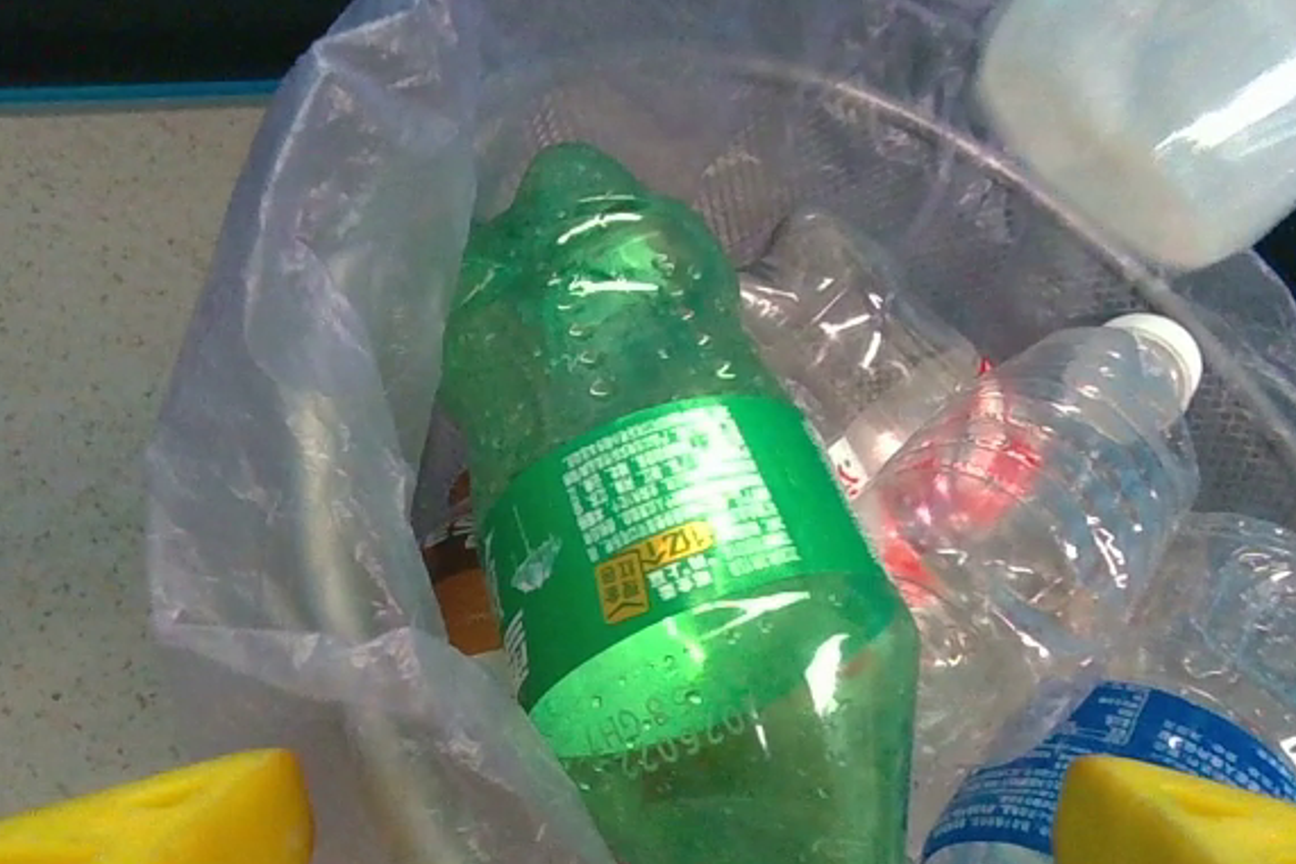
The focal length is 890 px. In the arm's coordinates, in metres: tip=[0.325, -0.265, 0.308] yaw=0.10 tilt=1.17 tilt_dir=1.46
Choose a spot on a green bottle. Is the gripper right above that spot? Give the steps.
Green bottle: at (709, 633)
Where the gripper would land: below the image
Gap right in the image ~ 0.007 m
Gap up in the image ~ 0.024 m
Image right, in the arm's axes = (cos(yaw), sin(yaw)) = (cos(0.10), sin(0.10)) = (0.995, 0.100)
Image up, in the arm's axes = (-sin(yaw), cos(yaw)) = (-0.100, 0.995)
Move = gap right * image right + gap up * image up = 0.007 * (0.995, 0.100) + 0.024 * (-0.100, 0.995) = (0.005, 0.025) m
Target = tip + move = (0.325, -0.265) + (0.005, 0.025) = (0.330, -0.240) m
Length of the move = sqrt(0.005**2 + 0.025**2) = 0.025 m
Lined up (within 0.02 m)? 0.025 >= 0.02, so no
